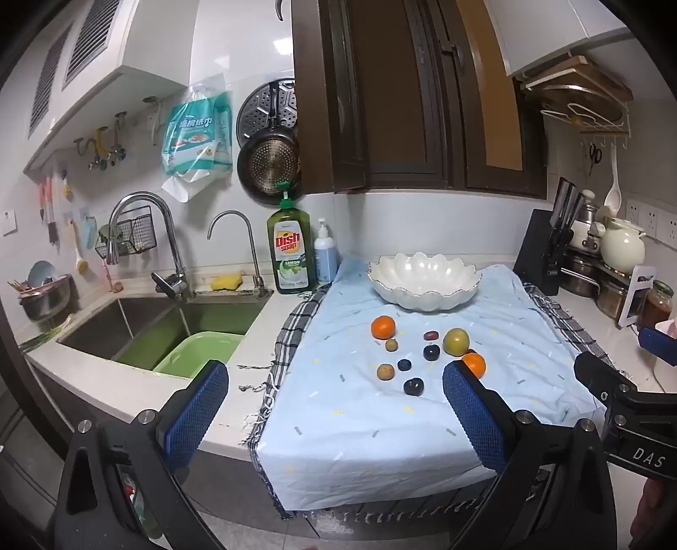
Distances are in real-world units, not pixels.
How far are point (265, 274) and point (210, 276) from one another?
21.4 cm

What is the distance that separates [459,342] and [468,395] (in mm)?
345

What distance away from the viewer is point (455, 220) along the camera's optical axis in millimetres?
688

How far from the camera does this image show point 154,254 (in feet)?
2.66

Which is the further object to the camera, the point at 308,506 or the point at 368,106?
the point at 368,106

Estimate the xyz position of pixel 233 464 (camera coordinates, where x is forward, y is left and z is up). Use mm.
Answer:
(278, 140, -245)

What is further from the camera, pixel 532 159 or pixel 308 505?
pixel 532 159

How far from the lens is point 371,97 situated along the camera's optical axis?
0.68m

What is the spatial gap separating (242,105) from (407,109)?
524 millimetres

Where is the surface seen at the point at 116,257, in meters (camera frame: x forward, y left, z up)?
(0.601, 0.690, 0.094)

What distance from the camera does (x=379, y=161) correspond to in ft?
2.55

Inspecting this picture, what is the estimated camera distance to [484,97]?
0.57 meters

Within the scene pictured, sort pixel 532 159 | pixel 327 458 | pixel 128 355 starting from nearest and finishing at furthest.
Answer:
pixel 327 458 < pixel 128 355 < pixel 532 159

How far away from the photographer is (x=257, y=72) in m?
0.55

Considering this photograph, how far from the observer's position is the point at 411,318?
53.0cm

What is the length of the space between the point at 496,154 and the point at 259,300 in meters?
0.88

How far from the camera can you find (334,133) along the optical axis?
0.41m

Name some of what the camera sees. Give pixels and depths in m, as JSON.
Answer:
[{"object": "pump bottle", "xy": [325, 254], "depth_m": 0.687}, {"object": "dish soap bottle", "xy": [292, 250], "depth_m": 0.646}, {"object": "sink", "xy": [161, 330], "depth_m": 0.652}, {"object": "green basin", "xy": [199, 353], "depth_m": 0.717}, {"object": "apple", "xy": [456, 342], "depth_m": 0.392}, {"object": "bowl", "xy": [424, 279], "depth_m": 0.688}]
